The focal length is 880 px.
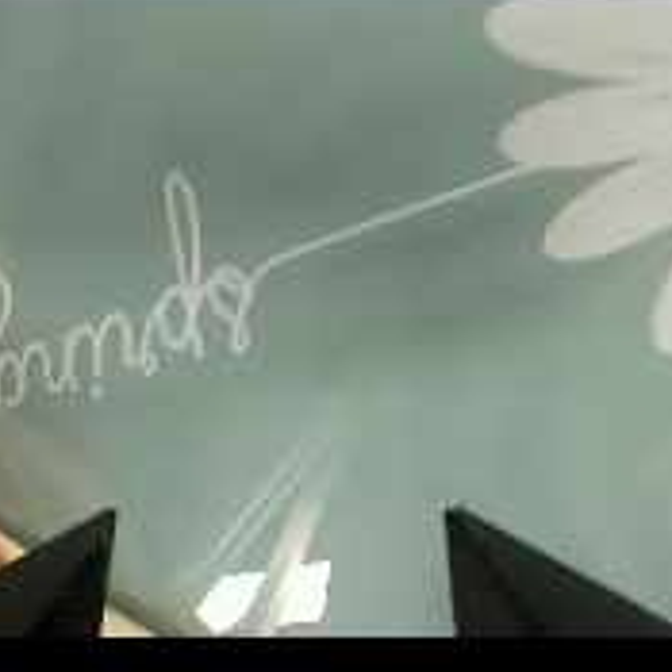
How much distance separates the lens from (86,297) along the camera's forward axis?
0.735ft

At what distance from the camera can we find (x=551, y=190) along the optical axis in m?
0.17

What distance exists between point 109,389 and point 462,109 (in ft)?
0.39

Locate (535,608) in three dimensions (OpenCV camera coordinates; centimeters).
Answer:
(3.3, 4.6, 14.9)

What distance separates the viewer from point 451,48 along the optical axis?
0.17 meters

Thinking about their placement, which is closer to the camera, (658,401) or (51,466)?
(658,401)

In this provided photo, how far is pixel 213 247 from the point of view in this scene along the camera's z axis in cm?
20.4

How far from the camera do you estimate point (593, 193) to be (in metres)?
0.17

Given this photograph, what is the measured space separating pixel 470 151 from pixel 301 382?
6.6cm

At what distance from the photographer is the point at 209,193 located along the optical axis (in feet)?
0.66

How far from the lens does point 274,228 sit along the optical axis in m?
0.20

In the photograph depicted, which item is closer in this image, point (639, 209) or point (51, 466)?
point (639, 209)

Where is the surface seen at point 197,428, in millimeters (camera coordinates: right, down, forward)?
(-35, 24, 224)

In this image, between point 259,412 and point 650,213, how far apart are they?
0.10m

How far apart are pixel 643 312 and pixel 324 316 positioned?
6.7 cm

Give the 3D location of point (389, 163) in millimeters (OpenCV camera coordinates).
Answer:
(11, -35, 181)

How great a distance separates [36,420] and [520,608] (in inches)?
5.94

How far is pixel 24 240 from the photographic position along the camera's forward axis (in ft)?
0.74

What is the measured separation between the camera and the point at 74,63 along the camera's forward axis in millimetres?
201

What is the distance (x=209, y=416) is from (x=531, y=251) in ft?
0.30
